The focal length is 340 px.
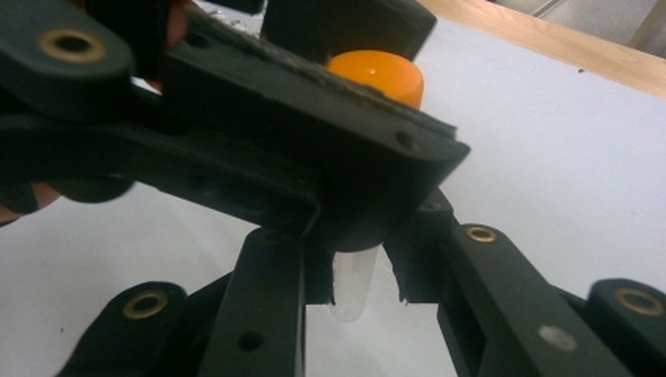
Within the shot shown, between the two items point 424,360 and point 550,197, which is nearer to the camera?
point 424,360

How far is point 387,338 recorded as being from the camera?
0.17m

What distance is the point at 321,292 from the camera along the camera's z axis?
0.279ft

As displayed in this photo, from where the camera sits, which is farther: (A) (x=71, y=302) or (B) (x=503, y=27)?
(B) (x=503, y=27)

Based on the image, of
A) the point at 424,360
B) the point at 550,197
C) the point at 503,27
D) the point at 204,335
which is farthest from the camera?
the point at 503,27

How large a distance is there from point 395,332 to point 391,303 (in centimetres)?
1.4

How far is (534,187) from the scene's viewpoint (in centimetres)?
21.8

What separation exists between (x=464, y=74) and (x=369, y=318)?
0.22 m

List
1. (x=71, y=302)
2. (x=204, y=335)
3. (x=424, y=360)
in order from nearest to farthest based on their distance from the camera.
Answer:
(x=204, y=335)
(x=424, y=360)
(x=71, y=302)

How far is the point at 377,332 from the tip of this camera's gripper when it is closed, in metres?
0.09

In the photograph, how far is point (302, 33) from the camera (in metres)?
0.09

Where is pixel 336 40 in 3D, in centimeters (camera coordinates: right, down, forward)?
(0.1, -3.9, 8.9)

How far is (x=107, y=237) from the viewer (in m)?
0.21

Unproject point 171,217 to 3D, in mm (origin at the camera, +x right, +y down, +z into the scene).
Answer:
(-103, 18, 220)

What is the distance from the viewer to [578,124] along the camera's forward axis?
249 millimetres

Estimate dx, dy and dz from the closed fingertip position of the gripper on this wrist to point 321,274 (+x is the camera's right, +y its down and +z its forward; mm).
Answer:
(-12, 13, -29)

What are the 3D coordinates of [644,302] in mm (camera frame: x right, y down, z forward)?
(56, 20, 60)

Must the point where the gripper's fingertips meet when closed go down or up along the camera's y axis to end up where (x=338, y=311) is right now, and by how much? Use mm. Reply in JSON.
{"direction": "down", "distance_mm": 53}

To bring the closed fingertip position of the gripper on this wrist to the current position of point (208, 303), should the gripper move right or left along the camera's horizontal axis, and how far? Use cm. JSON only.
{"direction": "left", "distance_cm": 3.4}

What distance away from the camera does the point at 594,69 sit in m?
0.32

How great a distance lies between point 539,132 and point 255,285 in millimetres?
255

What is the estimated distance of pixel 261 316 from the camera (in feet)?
0.18

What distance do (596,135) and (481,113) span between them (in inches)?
3.11

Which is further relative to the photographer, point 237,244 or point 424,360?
point 237,244

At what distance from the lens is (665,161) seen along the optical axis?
22.5 cm

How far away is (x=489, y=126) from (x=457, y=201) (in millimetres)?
76

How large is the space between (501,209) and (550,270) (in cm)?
4.3
